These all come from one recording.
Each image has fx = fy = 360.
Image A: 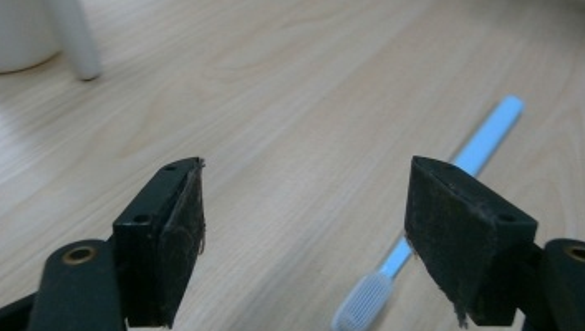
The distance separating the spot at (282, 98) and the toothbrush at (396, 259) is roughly 11.4 cm.
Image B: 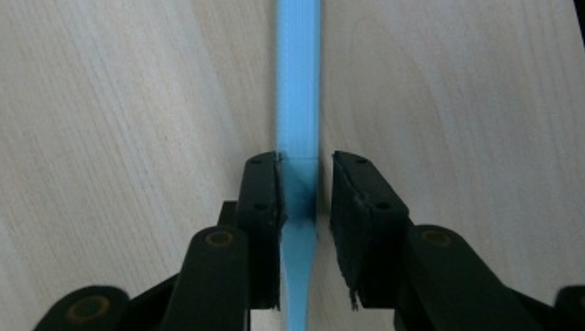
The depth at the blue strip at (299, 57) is 10.6 cm.
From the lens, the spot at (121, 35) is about 10.6 cm away.
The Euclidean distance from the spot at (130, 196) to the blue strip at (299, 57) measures 6.9 cm.
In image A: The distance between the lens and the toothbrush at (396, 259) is 15.8 cm.
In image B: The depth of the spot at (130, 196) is 11.3 cm.
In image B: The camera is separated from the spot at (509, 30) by 11.3 cm.
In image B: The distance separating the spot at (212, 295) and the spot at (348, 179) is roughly 4.2 cm.
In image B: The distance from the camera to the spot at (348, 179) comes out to 8.4 cm.
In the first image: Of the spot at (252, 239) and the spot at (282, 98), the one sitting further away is the spot at (282, 98).
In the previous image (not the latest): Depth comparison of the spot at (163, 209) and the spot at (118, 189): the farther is the spot at (118, 189).
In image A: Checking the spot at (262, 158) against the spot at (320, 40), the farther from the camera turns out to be the spot at (320, 40).
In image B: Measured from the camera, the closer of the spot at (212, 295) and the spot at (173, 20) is the spot at (212, 295).
